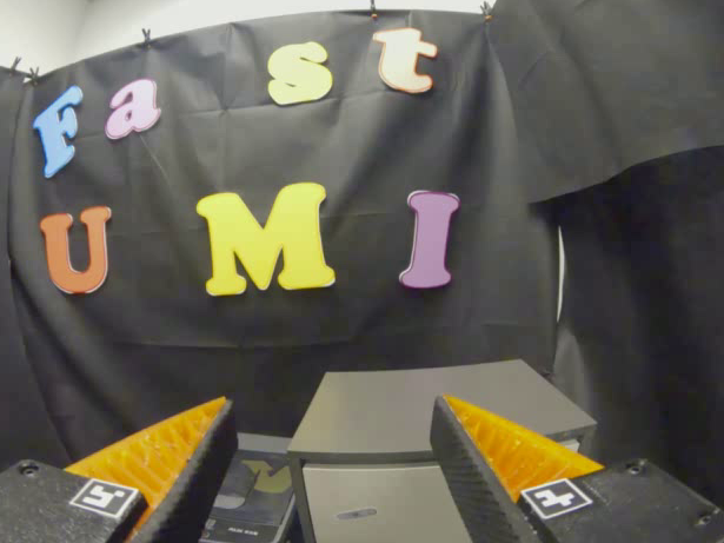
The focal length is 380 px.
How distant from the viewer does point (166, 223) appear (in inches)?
39.28

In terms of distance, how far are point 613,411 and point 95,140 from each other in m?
1.771

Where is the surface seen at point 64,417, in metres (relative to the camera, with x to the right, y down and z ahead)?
(-1.113, 0.660, 0.989)

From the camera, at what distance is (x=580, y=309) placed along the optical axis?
2.748ft

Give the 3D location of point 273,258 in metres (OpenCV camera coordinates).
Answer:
(-0.235, -0.039, 0.992)

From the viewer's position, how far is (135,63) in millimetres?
981

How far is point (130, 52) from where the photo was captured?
3.211ft

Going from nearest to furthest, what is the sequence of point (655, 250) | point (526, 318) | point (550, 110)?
point (655, 250)
point (550, 110)
point (526, 318)

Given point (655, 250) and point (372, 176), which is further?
point (372, 176)

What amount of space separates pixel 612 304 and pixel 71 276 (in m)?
1.577

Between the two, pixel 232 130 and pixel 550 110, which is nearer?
pixel 550 110

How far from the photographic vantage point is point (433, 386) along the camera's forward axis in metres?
0.586

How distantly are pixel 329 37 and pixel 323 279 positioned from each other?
2.864 feet

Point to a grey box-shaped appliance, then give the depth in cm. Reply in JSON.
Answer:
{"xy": [399, 522], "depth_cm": 40.3}

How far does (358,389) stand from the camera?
61.0 centimetres

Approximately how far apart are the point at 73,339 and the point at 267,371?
28.54 inches

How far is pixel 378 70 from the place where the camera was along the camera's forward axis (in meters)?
0.978

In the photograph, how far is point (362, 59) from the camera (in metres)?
0.979
